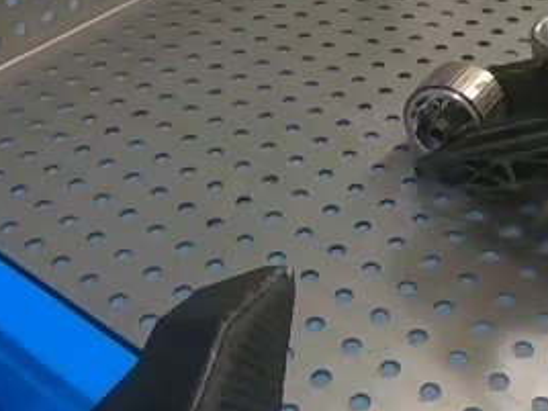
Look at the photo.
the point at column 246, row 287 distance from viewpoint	96 millimetres
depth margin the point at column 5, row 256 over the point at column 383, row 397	68 millimetres
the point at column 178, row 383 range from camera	76 millimetres
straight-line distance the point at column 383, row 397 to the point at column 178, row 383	167 millimetres
